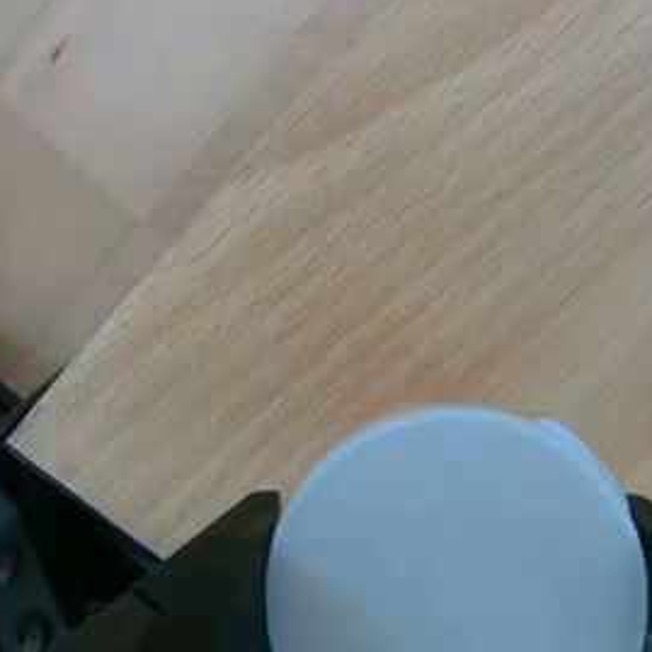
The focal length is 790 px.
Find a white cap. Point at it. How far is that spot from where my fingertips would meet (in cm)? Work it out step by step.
Where the fingertips would meet: pixel (445, 536), depth: about 11.0 cm
White cap: pixel (459, 565), depth: about 8.9 cm
Forward = object depth - fingertip depth = 8.9 - 11.0 = -2.1 cm
Right of the fingertips: about 0.0 cm
Down from the fingertips: about 0.0 cm
Distance = sqrt(forward^2 + right^2 + down^2) = sqrt((-2.1)^2 + 0.0^2 + 0.0^2) = 2.1 cm
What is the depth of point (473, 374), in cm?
17.0
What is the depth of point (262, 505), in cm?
10.1
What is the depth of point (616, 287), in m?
0.166
